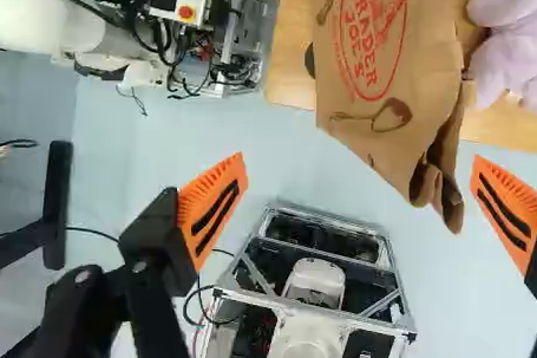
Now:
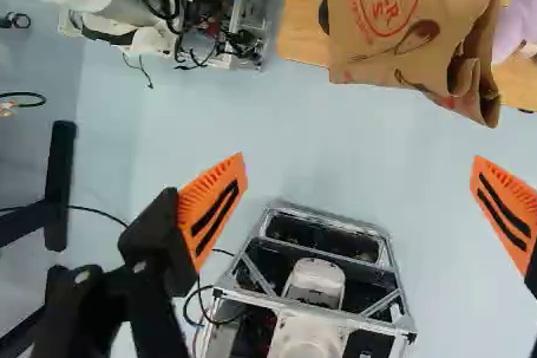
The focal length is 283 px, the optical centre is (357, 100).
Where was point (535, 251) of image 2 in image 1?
on the gripper
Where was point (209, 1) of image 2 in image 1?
[201, 32]
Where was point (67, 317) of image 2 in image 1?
on the gripper
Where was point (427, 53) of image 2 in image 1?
[398, 144]
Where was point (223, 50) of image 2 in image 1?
[216, 79]
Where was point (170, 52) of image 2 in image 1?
[162, 82]
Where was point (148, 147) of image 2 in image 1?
[144, 166]
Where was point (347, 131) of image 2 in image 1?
[342, 150]
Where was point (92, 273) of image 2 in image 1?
on the gripper
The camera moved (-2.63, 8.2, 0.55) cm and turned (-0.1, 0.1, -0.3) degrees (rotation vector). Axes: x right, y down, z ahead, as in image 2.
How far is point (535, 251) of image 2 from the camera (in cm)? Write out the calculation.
In image 1: it moves with the camera, so can't triangulate
Depth by eye ≈ 11.5 cm
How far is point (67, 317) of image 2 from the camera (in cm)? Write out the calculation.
In image 1: it moves with the camera, so can't triangulate
Depth by eye ≈ 8.6 cm
